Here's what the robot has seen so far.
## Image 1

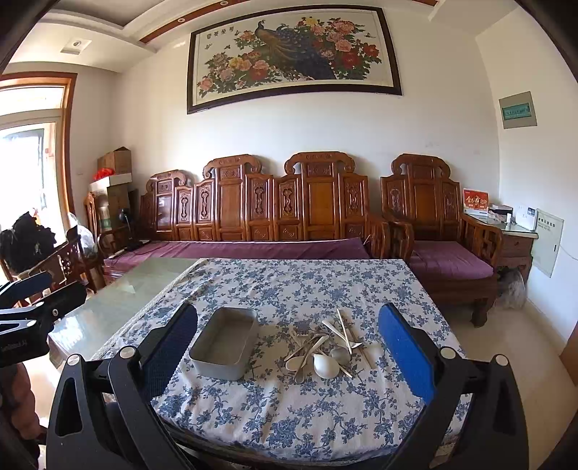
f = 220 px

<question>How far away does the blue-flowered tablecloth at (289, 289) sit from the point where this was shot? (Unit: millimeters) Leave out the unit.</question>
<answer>779</answer>
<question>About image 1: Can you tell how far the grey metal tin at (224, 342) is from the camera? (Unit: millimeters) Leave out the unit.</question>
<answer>529</answer>
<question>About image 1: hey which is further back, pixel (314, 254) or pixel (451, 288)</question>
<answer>pixel (314, 254)</answer>
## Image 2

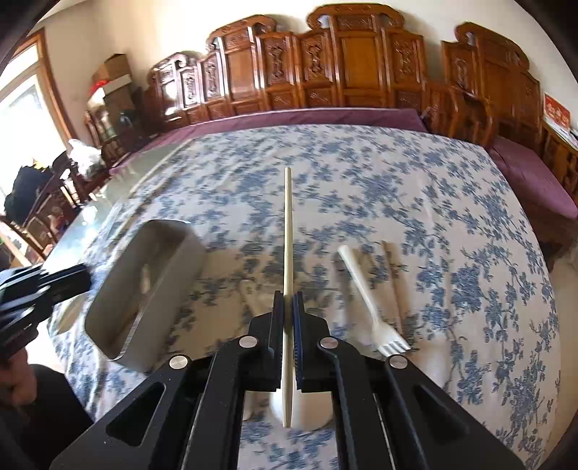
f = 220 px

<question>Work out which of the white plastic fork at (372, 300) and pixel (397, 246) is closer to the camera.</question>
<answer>white plastic fork at (372, 300)</answer>
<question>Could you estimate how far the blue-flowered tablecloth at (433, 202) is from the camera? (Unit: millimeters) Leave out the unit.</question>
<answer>297</answer>
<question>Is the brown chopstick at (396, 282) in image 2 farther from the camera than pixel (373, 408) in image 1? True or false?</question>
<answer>false</answer>
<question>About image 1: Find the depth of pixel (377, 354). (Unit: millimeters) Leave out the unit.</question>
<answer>453</answer>
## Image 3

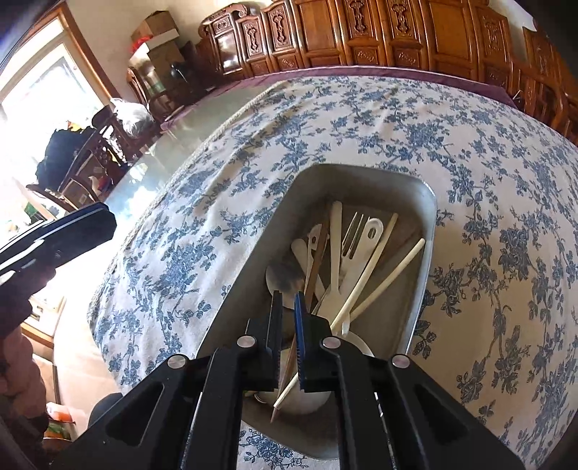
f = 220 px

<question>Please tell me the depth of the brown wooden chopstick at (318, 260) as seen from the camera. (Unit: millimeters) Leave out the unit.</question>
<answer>191</answer>
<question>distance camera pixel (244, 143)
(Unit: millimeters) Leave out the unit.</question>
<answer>373</answer>
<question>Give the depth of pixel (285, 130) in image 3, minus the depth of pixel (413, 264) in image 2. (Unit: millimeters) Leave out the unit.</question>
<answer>123</answer>
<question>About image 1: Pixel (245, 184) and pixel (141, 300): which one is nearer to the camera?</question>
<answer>pixel (141, 300)</answer>
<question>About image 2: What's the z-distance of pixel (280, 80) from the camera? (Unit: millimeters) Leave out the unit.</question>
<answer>1030</answer>
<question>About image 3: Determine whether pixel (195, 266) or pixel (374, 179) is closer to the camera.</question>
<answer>pixel (374, 179)</answer>
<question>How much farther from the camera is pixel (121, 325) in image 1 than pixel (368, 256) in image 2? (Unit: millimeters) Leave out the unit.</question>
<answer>296</answer>
